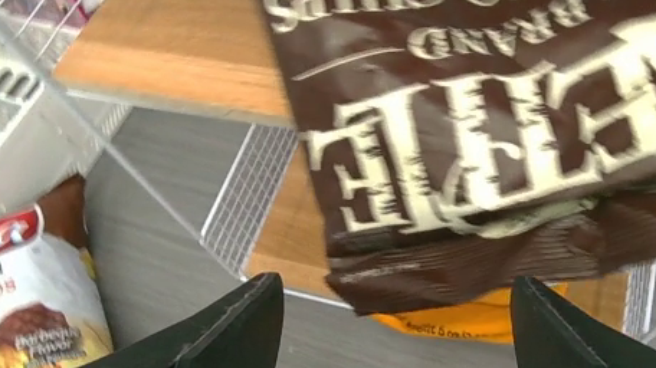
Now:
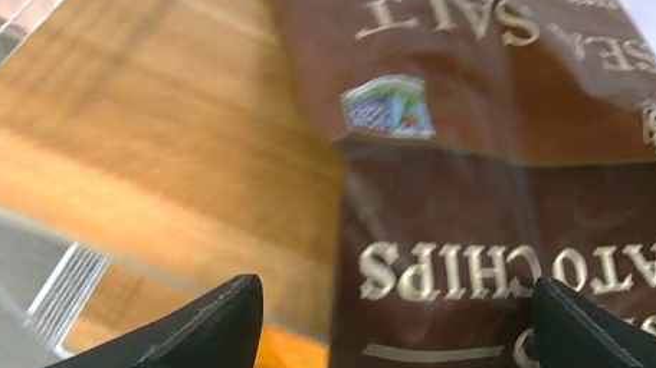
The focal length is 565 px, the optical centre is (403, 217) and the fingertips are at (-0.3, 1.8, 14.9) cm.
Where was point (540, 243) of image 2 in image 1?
out of view
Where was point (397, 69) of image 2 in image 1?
out of view
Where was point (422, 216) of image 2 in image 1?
out of view
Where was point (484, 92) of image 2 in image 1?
out of view
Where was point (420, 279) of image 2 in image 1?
[313, 5]
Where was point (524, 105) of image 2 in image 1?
out of view
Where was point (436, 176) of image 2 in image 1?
out of view
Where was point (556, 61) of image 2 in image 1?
out of view
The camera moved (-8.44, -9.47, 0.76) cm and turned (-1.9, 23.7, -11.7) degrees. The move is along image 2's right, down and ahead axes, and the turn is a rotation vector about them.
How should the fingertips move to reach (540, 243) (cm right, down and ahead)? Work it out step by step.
Match in image 1: out of view, so can't triangulate
Estimated depth ≈ 15.7 cm
Right of the camera = (x − centre x) × depth ÷ focal length = (540 − 403) × 15.7 ÷ 565 = 3.8 cm
Down from the camera = (y − centre y) × depth ÷ focal length = (243 − 217) × 15.7 ÷ 565 = 0.7 cm
From the fingertips = (right, down, depth) − fingertips = (3.8, 0.7, 15.7) − (-0.3, 1.8, 14.9) = (4.1, -1.1, 0.8) cm
Between the fingers? maybe
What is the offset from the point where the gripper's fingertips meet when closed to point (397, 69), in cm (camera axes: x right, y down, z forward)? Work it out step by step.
Match in image 1: out of view, so can't triangulate
Estimated depth ≈ 15.7 cm
Right of the camera = (x − centre x) × depth ÷ focal length = (397 − 403) × 15.7 ÷ 565 = -0.2 cm
Down from the camera = (y − centre y) × depth ÷ focal length = (69 − 217) × 15.7 ÷ 565 = -4.1 cm
From the fingertips = (right, down, depth) − fingertips = (-0.2, -4.1, 15.7) − (-0.3, 1.8, 14.9) = (0.1, -5.9, 0.8) cm
Between the fingers? no
